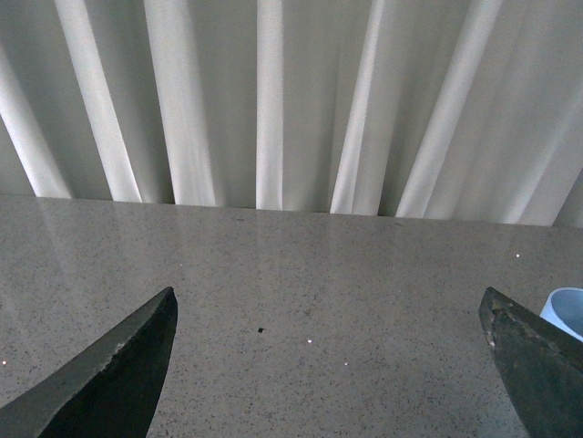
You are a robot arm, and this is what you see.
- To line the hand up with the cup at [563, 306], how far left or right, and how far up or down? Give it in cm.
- 26.4 cm to the right; 18.1 cm down
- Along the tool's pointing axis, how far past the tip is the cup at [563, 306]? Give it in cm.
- 19.3 cm
